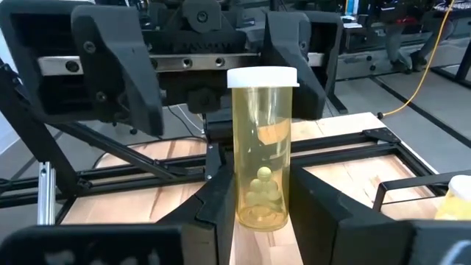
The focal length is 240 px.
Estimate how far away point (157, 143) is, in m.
0.668
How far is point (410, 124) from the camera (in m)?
2.027
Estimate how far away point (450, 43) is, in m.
3.189
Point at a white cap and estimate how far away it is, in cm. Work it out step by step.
Pixel: (260, 76)
Endpoints: (227, 77), (296, 76)
Apparent size = √((296 − 227)² + (77 − 76)²) = 69 px
True size ≈ 2.7 cm
Distance from the camera = focal length × true size / apparent size = 240 × 2.7 / 69 = 9.4 cm
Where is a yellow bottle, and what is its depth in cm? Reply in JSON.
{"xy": [455, 208], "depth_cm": 20.6}
